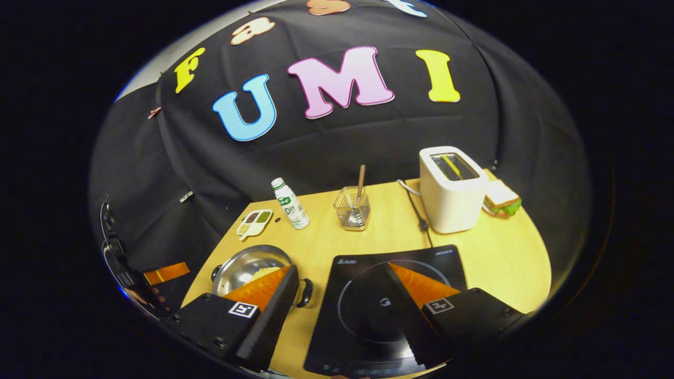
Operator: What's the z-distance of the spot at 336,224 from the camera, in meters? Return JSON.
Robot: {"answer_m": 0.537}
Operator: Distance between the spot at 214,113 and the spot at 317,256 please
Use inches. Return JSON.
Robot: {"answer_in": 33.8}
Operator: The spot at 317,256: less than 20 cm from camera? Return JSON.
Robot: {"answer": false}
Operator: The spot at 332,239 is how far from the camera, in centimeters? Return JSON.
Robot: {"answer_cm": 48.3}
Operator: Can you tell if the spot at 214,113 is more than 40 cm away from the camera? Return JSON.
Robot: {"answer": true}
